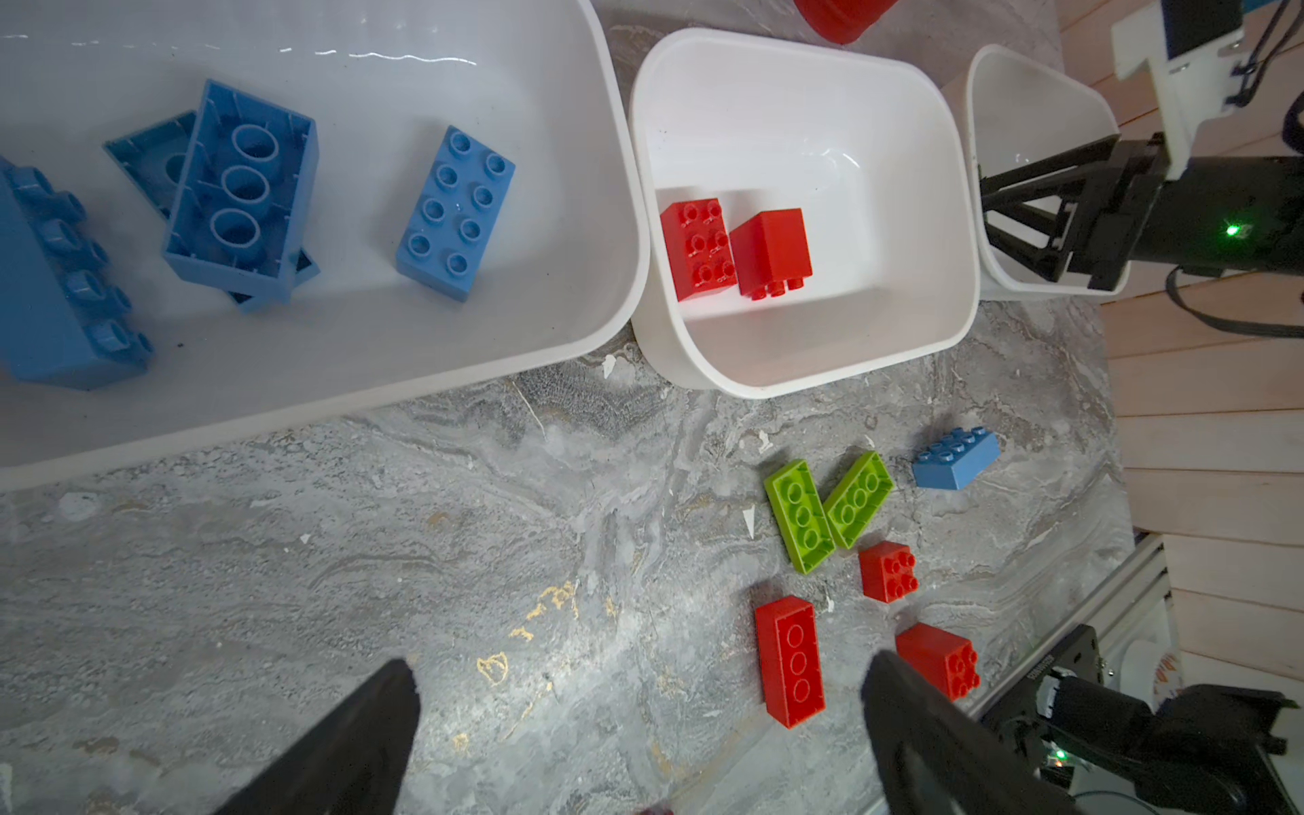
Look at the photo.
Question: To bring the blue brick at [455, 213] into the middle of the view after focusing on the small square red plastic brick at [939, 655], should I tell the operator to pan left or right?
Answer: left

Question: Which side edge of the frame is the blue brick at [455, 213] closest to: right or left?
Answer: left

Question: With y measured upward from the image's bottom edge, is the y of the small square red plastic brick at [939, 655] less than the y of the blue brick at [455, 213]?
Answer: yes

